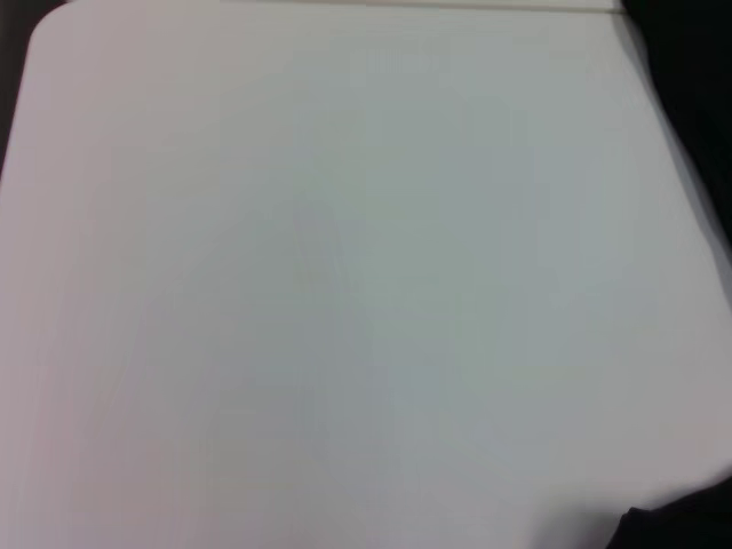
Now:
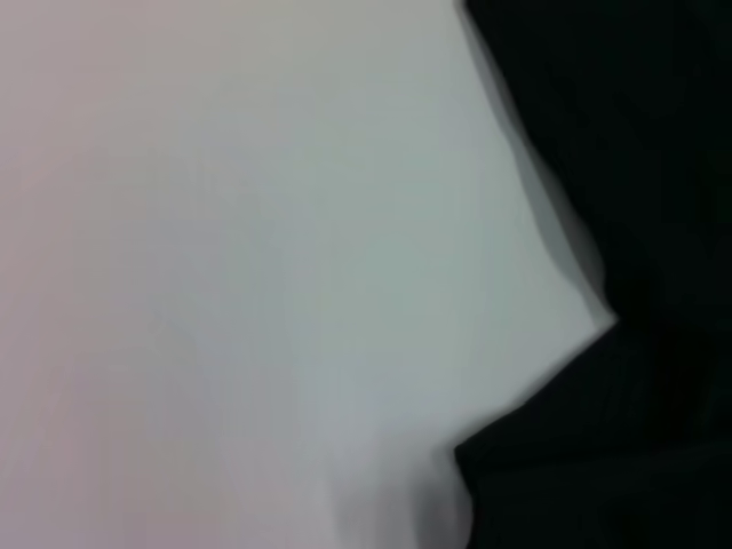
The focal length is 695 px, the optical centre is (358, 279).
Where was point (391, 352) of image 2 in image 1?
[595, 420]
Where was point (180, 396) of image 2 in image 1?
[413, 430]
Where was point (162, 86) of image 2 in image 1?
[408, 174]
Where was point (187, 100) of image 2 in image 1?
[427, 186]
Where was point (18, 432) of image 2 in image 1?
[289, 440]
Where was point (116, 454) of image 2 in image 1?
[361, 470]
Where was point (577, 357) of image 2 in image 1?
out of view
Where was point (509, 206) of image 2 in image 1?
[708, 302]
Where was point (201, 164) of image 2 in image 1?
[436, 239]
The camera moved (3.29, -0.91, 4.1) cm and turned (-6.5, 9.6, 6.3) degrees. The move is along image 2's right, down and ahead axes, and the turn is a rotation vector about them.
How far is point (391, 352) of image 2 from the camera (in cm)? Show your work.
Match in image 1: (595, 420)
Lens distortion: small
Corrected for the turn = (595, 420) rotated by (6.5, -9.6, -6.3) degrees = (478, 316)
Disparity in x = 478 - 391 = 87 px
Pixels from centre = 478 - 358 = 120 px
Depth = (focal length × move right - pixels from centre × move ahead) / disparity = (695 × 3.29 - 120 × 4.1) / 87 = (2286.55 - 492) / 87 = 1794.55 / 87 = 20.6 cm
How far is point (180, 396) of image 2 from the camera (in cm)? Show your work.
Match in image 1: (413, 430)
Lens distortion: small
Corrected for the turn = (413, 430) rotated by (6.5, -9.6, -6.3) degrees = (308, 349)
Disparity in x = 308 - 180 = 128 px
Pixels from centre = 308 - 358 = -50 px
Depth = (focal length × move right - pixels from centre × move ahead) / disparity = (695 × 3.29 - (-50) × 4.1) / 128 = (2286.55 - (-205)) / 128 = 2491.55 / 128 = 19.5 cm
